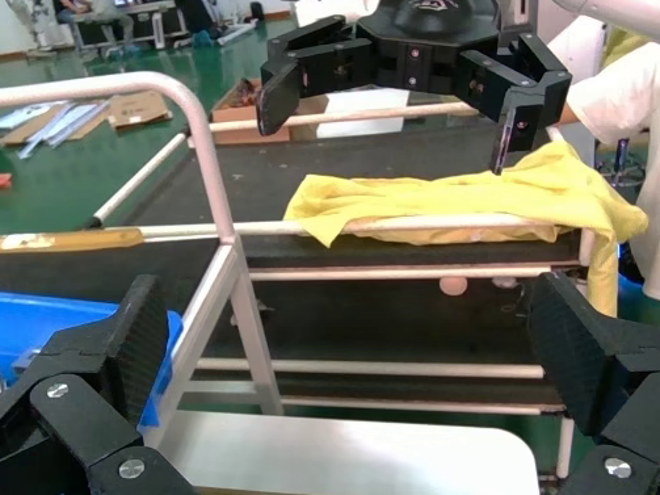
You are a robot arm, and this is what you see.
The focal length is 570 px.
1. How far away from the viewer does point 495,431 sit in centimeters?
About 76.5 cm
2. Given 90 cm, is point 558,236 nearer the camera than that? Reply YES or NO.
NO
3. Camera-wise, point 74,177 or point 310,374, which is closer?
Point 310,374
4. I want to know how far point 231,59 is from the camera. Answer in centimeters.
About 575.9 cm
